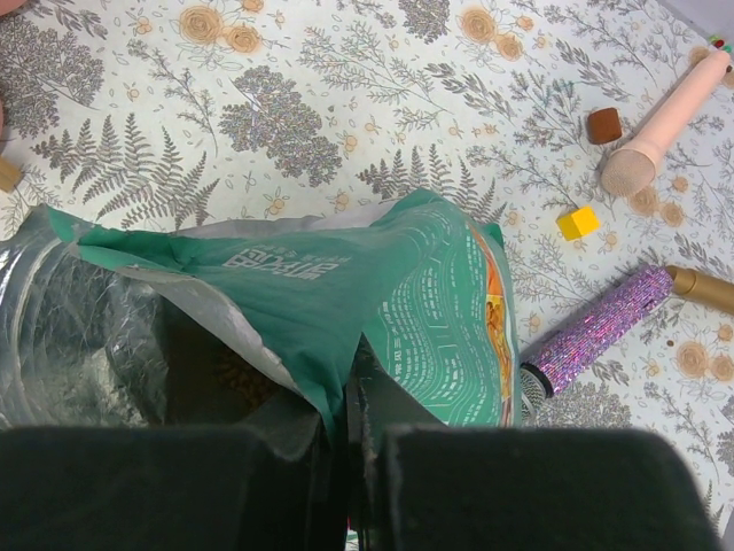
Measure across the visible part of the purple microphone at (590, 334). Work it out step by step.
Physical span ≈ 3.9 cm
Edge pixels: (577, 319), (605, 351)
Apparent span = √((605 - 577)² + (351 - 319)²) = 43 px
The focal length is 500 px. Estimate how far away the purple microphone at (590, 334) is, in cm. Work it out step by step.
Depth = focal length × physical span / apparent span = 500 × 3.9 / 43 = 45.3 cm
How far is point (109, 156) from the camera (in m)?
0.436
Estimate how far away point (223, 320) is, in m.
0.108
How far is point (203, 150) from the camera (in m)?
0.453
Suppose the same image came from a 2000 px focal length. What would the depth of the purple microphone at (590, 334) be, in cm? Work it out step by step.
Depth = focal length × physical span / apparent span = 2000 × 3.9 / 43 = 181.4 cm
